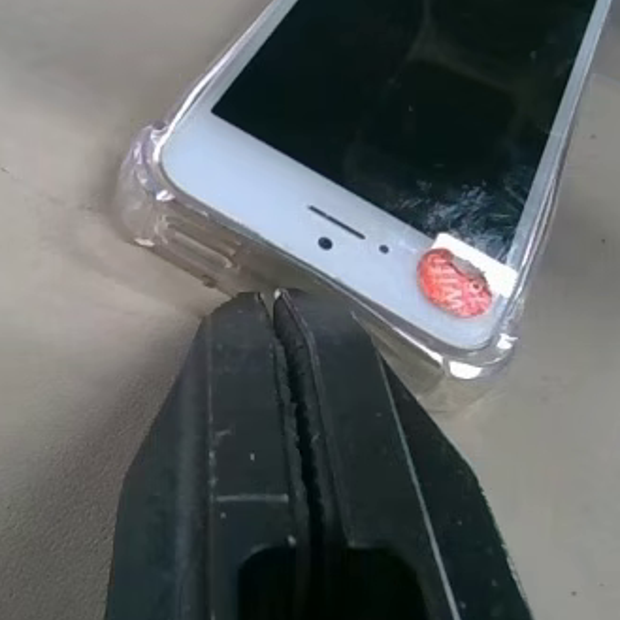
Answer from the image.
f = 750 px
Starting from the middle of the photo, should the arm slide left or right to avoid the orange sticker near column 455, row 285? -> left
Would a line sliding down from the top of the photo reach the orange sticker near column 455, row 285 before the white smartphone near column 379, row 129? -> no
